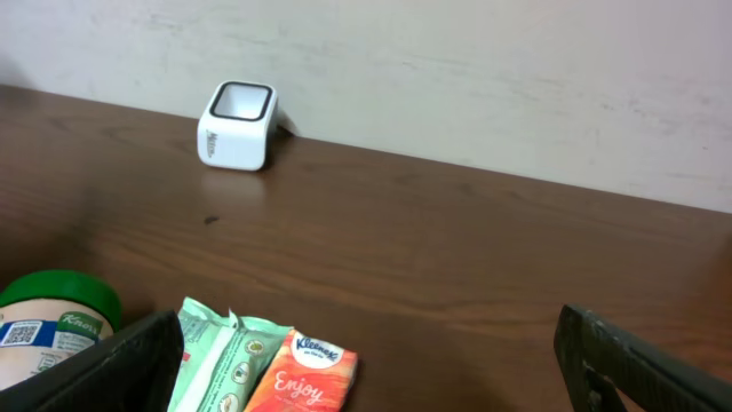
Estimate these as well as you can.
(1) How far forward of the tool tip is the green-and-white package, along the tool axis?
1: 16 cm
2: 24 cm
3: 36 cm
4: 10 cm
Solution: 4: 10 cm
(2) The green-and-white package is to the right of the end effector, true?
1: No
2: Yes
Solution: 1: No
